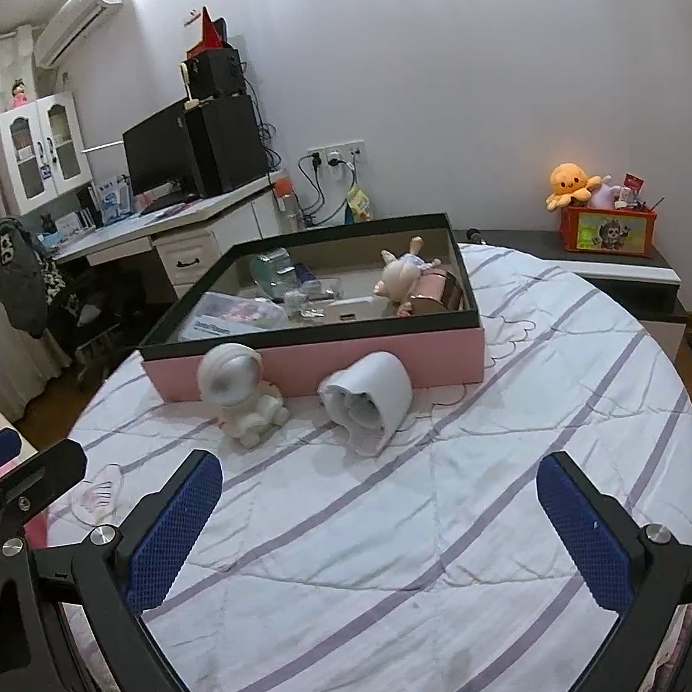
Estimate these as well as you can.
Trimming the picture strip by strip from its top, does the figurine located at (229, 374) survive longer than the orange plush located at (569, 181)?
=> yes
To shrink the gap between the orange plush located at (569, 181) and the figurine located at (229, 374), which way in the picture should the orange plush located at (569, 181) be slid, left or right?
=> left
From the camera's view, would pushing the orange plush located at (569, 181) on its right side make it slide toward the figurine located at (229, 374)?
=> yes
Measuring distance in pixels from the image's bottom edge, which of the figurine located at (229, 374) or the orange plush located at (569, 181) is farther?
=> the orange plush
